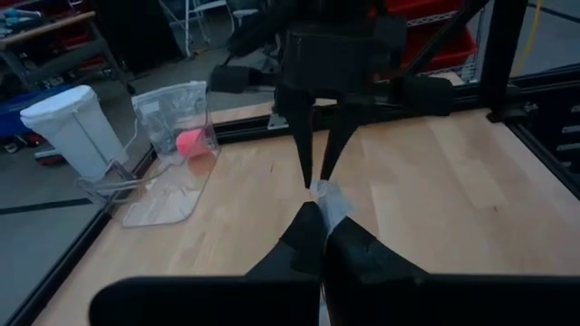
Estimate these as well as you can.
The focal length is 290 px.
range to the spot at (x=471, y=44): 1.72 m
farther one between the spot at (x=507, y=154) and the spot at (x=168, y=81): the spot at (x=168, y=81)
the spot at (x=387, y=86) or the spot at (x=162, y=272) farther away: the spot at (x=162, y=272)
range to the spot at (x=117, y=62): 3.81 m
